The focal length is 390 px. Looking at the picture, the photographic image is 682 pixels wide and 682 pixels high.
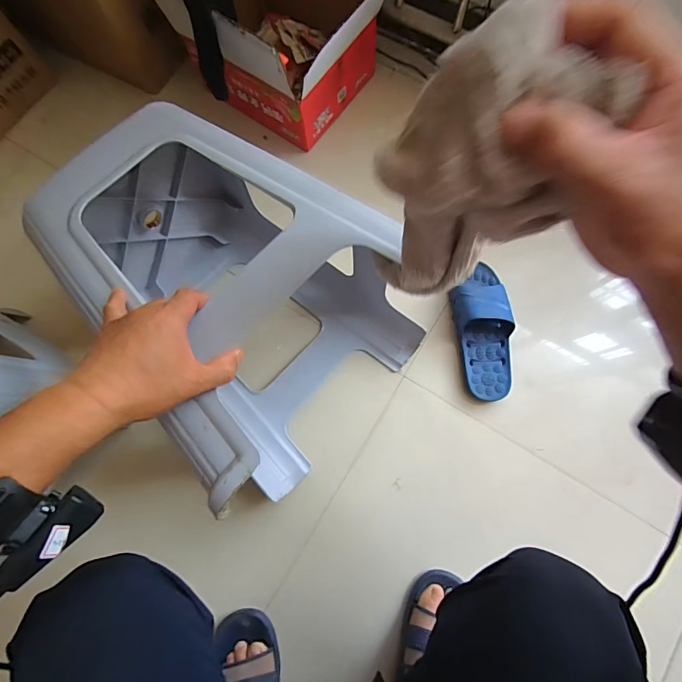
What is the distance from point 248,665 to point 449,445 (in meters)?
0.482

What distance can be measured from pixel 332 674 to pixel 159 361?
63.7cm

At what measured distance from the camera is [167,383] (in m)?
0.332

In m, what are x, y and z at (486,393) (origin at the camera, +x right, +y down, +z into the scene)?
(0.265, 0.096, 0.718)

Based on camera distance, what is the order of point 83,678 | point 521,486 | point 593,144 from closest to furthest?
point 593,144
point 83,678
point 521,486

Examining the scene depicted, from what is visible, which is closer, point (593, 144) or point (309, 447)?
point (593, 144)

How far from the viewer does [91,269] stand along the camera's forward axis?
0.458 meters

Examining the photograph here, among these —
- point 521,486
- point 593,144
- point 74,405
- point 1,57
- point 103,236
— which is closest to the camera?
point 593,144

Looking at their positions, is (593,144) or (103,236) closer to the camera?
(593,144)

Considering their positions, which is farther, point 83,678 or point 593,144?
point 83,678

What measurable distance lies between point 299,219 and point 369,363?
376 millimetres

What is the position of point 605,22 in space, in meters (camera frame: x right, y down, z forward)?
(0.124, -0.149, 0.184)

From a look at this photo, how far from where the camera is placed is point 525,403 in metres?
0.702

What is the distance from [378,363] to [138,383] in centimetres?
49.1

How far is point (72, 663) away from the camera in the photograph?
361 millimetres

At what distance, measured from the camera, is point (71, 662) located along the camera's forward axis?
1.183ft

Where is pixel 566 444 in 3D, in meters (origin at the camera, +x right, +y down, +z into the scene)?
(0.382, 0.175, 0.665)

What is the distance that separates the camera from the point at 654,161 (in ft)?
0.572

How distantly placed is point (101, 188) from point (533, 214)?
52.5cm

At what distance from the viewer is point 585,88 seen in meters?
0.185

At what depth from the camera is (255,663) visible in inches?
24.51

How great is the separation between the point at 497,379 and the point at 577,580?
408 millimetres

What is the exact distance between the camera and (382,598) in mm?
675
